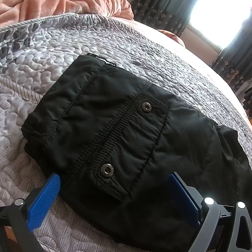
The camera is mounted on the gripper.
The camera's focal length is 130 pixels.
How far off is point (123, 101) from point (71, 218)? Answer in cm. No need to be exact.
About 13 cm.
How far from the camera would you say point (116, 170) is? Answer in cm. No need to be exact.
Looks like 11 cm.
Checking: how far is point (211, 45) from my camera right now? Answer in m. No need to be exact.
Roughly 2.29 m from the viewpoint.
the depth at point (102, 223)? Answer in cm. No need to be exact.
9 cm from the camera.
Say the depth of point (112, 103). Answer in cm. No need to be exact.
14 cm.
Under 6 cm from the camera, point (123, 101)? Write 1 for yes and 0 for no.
0
